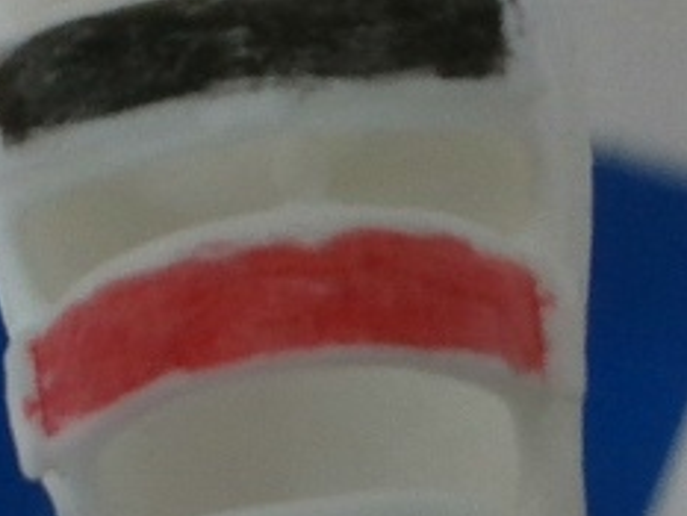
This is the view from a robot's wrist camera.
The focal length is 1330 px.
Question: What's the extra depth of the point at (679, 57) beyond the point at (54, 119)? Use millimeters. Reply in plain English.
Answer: It's 100 mm deeper.

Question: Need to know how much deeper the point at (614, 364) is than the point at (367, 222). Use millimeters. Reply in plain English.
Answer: That's about 107 mm.

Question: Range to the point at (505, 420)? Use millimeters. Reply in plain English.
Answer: It's 105 mm away.

